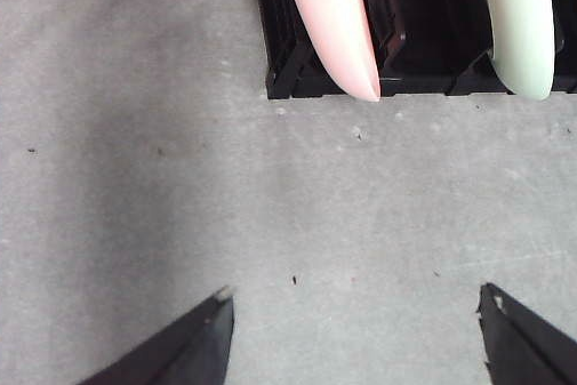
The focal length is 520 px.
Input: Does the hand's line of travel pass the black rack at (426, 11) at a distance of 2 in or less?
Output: no
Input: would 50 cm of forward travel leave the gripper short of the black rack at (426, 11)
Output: no
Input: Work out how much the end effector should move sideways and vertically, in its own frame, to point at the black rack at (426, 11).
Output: 2.3 in to the right, then 1.9 in up
